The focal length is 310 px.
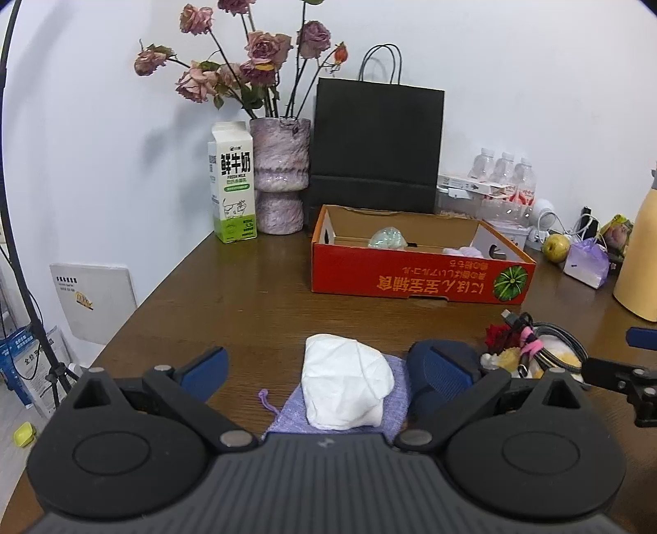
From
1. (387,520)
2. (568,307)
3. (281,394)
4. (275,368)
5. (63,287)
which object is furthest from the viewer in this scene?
(63,287)

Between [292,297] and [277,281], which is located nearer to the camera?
[292,297]

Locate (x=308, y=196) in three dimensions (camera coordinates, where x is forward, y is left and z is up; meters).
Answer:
(0.618, 0.038, 0.159)

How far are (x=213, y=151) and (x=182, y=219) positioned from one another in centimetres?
28.7

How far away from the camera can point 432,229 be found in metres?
0.588

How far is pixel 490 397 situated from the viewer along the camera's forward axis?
0.073 metres

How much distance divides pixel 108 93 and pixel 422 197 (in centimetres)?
86.8

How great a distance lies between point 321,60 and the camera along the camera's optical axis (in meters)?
0.567

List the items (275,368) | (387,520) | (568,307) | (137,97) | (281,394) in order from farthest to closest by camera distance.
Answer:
1. (137,97)
2. (568,307)
3. (275,368)
4. (281,394)
5. (387,520)

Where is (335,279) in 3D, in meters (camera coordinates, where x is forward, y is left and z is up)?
(0.400, -0.011, -0.008)

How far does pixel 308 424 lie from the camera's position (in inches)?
8.40

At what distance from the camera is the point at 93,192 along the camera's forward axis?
2.269 ft

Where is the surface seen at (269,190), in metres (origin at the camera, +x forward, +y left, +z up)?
(0.576, 0.112, 0.161)

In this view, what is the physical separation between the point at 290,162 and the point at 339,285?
288 mm

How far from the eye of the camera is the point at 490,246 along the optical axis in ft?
1.695

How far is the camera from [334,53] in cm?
38.8

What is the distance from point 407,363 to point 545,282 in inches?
16.39

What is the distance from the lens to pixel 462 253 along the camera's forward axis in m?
0.458

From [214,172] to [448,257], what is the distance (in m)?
0.428

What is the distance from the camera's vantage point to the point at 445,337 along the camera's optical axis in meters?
0.333

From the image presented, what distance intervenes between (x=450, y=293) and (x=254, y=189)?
0.400 metres

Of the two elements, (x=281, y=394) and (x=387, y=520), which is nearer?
(x=387, y=520)

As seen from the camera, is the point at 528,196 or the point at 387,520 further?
the point at 528,196
